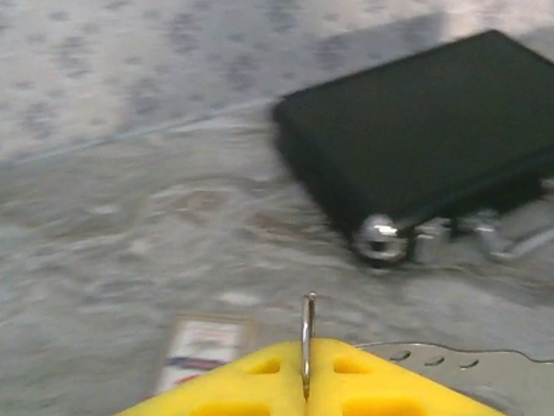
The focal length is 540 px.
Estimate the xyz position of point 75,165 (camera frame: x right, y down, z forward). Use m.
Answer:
(-0.218, -0.046, 0.585)

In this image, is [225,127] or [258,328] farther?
[225,127]

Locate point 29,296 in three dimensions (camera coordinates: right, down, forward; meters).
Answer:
(-0.210, 0.075, 0.467)

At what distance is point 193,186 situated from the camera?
546mm

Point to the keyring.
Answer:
(306, 322)

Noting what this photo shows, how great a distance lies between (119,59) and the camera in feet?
1.877

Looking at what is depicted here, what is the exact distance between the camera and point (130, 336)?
43.0 cm

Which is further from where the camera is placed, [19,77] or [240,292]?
[19,77]

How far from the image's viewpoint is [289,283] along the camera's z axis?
453mm

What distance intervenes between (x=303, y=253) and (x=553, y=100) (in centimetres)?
27.8

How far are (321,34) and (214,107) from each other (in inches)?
6.09

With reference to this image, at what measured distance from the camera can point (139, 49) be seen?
0.572 meters

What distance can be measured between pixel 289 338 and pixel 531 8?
57.2 centimetres

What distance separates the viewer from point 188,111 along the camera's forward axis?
2.103 feet

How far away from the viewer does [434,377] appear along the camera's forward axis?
0.385 m

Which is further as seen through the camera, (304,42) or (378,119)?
(304,42)

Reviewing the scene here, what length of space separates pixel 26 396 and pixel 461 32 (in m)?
0.631

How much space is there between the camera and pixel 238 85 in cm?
63.8
